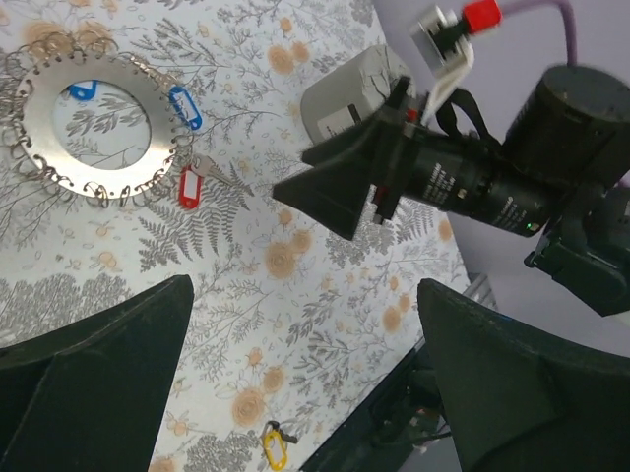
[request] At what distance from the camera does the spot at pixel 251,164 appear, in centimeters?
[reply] roughly 46.7 cm
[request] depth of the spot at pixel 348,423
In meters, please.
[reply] roughly 0.519 m
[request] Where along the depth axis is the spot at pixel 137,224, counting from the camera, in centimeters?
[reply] roughly 37.9 cm
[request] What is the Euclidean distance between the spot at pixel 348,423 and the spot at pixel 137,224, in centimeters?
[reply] roughly 37.3 cm
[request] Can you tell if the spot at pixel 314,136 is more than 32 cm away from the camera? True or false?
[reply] true
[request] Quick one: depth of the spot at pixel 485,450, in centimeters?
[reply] roughly 9.3 cm
